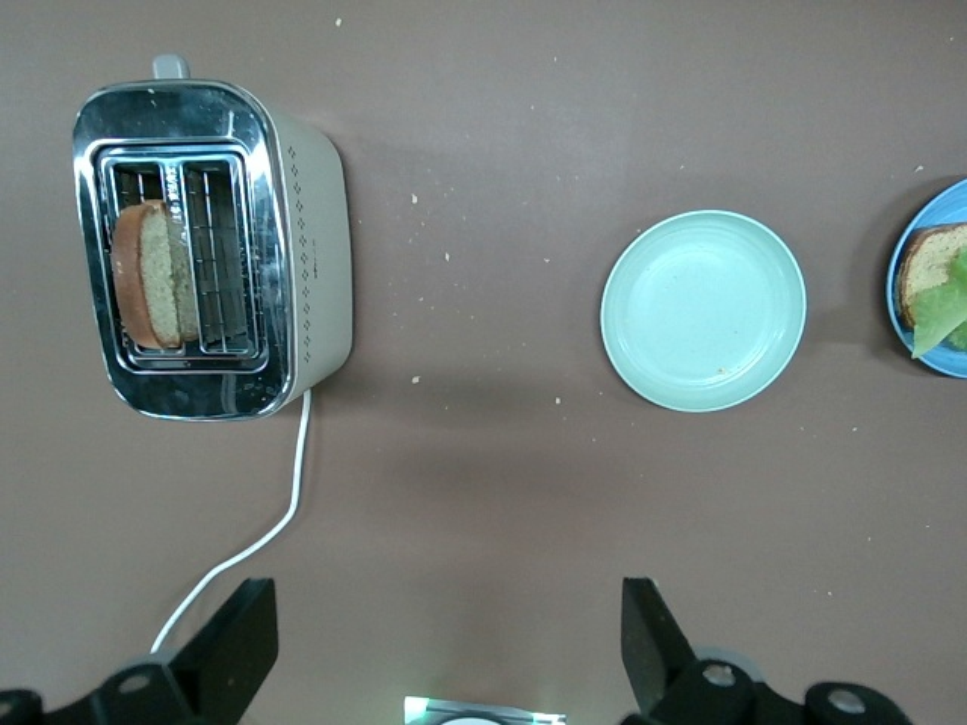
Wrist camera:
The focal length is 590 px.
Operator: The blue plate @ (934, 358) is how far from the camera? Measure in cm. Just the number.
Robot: 57.6
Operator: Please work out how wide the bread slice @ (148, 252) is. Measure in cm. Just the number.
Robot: 5.3
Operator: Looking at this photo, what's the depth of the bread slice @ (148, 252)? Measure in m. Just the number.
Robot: 0.395
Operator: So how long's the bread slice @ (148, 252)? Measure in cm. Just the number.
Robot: 9.9
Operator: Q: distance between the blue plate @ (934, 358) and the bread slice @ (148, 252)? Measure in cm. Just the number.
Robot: 70.1
